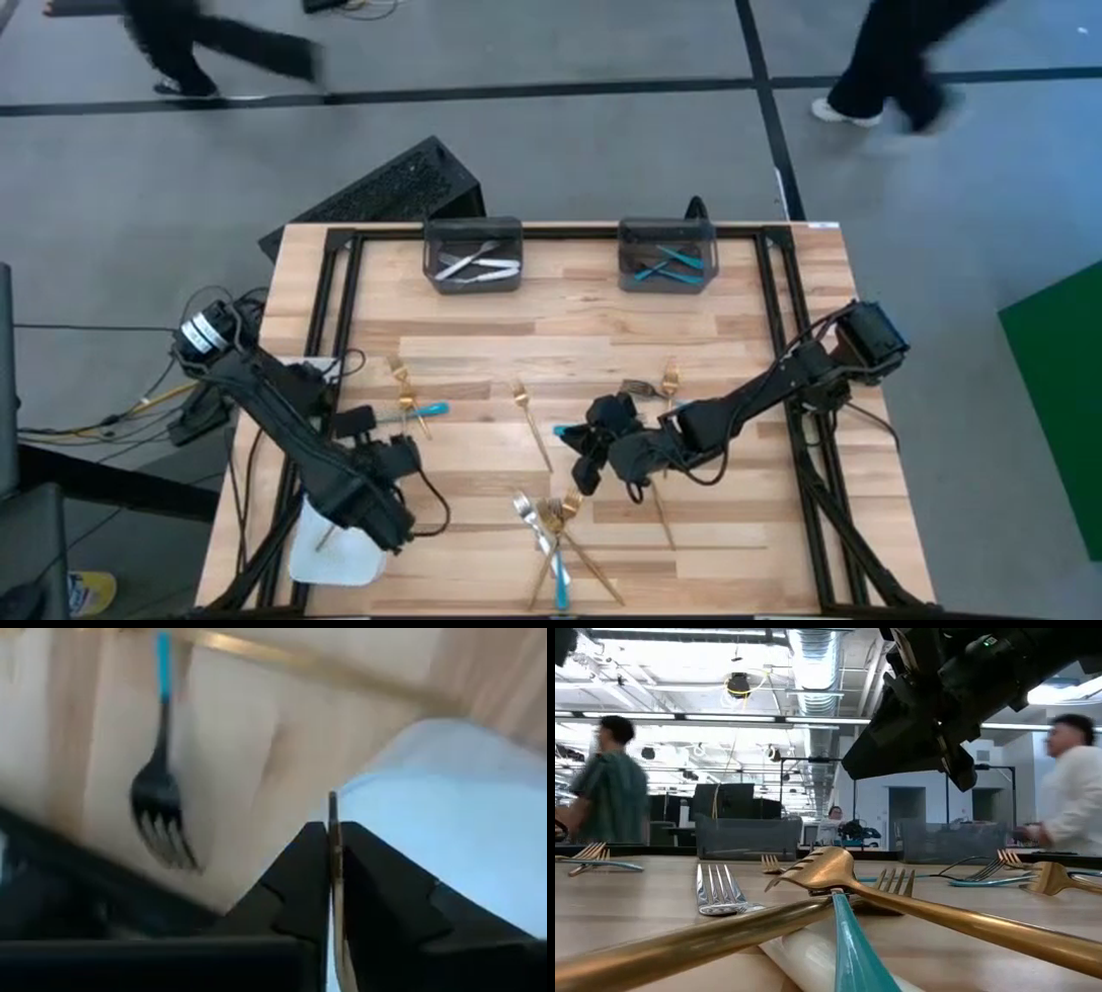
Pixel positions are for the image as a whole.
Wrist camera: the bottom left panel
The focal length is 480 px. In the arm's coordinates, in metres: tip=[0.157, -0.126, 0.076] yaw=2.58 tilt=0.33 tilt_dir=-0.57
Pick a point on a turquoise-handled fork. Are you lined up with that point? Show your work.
Turquoise-handled fork: at (158, 794)
Where the gripper would land: (388, 740)
Offset right in the image ≈ -0.095 m
Offset up in the image ≈ -0.030 m
Image right, in the arm's axes = (cos(yaw), sin(yaw)) = (cos(2.58), sin(2.58)) = (-0.846, 0.533)
Image up, in the arm's axes = (-sin(yaw), cos(yaw)) = (-0.533, -0.846)
Move = offset right · image right + offset up · image up = -0.095 · (-0.846, 0.533) + (-0.030) · (-0.533, -0.846) = (0.096, -0.025) m
Goal = tip + move = (0.157, -0.126) + (0.096, -0.025) = (0.253, -0.151) m
Distance to move = √(0.096² + (-0.025)²) = 0.099 m
Lined up (within 0.02 m)? 0.099 ≥ 0.02, so no
